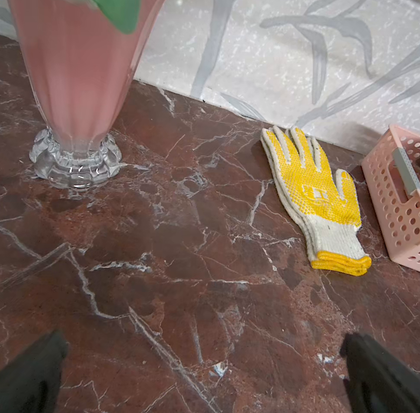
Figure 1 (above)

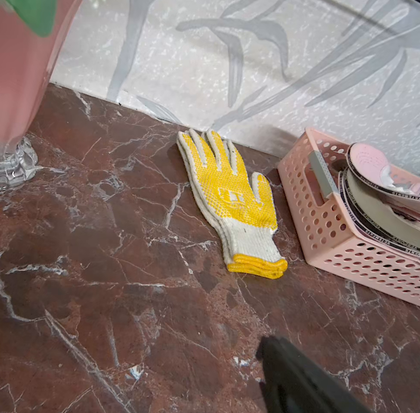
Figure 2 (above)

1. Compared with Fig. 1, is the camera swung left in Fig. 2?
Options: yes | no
no
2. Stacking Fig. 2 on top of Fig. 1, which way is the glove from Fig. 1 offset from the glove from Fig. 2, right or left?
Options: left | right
right
